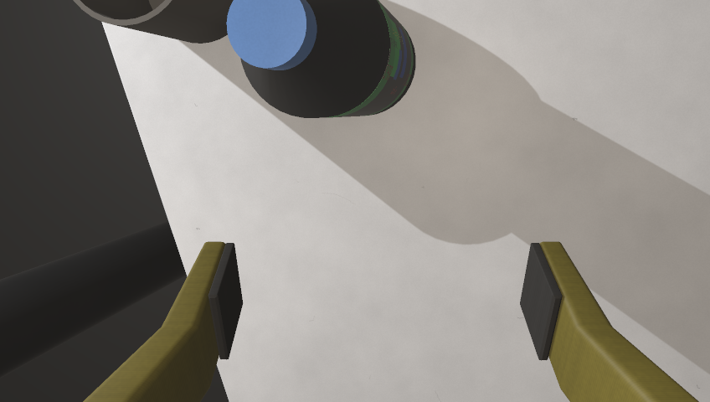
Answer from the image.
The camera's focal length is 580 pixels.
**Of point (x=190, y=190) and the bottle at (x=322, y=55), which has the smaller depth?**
the bottle at (x=322, y=55)

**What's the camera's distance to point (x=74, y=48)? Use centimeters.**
roughly 128.3 cm

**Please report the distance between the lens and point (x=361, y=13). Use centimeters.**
roughly 24.1 cm

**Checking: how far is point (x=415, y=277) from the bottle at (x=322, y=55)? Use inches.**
roughly 7.9 in

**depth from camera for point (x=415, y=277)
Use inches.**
roughly 15.3 in

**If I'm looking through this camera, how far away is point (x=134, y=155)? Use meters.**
roughly 1.291 m

